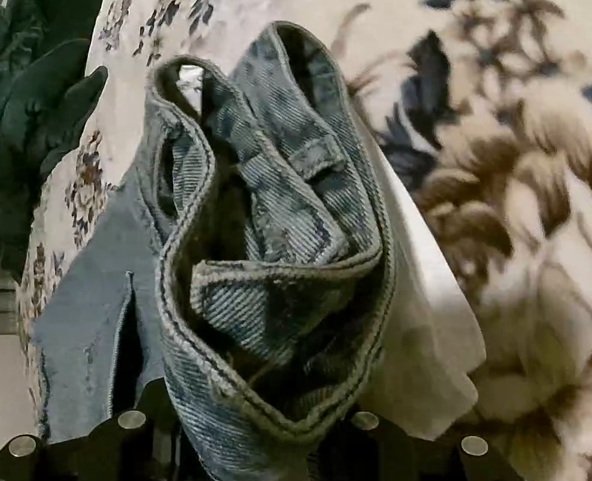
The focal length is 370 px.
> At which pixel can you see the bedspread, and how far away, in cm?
(549, 238), 10cm
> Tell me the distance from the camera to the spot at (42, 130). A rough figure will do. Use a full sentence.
From the viewpoint of this photo, the spot at (42, 130) is 53cm away.
